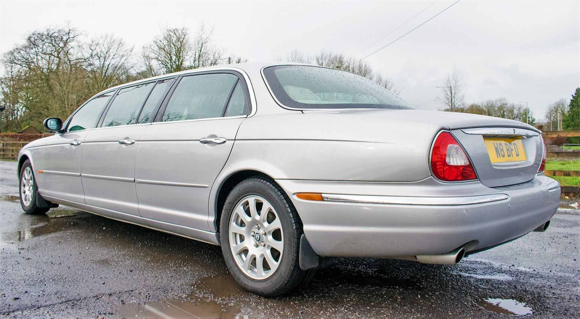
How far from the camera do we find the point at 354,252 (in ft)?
7.37

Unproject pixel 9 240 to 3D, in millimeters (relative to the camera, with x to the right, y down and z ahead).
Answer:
(-2704, 781, 4043)

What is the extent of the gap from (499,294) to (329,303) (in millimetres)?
1084

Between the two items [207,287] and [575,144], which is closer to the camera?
[207,287]

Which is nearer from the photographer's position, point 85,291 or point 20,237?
point 85,291

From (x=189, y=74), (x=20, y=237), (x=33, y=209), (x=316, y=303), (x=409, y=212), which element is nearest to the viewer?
(x=409, y=212)

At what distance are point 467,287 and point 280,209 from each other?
1.37 m

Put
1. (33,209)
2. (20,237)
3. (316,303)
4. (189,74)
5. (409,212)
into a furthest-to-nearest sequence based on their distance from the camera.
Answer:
(33,209) → (20,237) → (189,74) → (316,303) → (409,212)

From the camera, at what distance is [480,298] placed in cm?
253

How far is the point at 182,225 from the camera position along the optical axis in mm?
3090

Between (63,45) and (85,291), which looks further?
(63,45)

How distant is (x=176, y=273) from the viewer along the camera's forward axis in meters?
3.03

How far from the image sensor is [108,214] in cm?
390

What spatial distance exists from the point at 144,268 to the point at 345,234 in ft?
5.63

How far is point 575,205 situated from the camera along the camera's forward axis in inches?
240

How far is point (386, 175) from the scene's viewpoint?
211cm

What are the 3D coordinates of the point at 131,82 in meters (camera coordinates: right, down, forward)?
(-1.60, -0.78, 4.24)

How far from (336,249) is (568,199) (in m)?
6.10

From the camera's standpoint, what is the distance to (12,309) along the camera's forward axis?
7.86 feet

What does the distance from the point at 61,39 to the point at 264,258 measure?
32849 mm

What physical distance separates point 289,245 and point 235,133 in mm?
839

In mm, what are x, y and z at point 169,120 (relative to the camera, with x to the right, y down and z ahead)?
(-964, -310, 3363)

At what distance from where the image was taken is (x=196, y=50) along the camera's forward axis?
1131 inches
